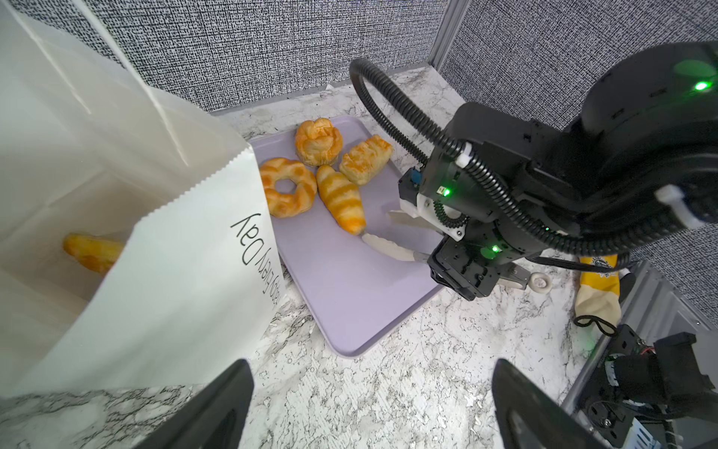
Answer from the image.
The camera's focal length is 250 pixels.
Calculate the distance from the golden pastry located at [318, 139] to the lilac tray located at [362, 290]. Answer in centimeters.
approx. 25.1 cm
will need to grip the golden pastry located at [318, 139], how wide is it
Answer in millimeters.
approx. 82 mm
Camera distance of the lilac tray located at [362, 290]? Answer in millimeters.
approx. 380 mm
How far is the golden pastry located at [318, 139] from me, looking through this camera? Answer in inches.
approx. 17.0 in
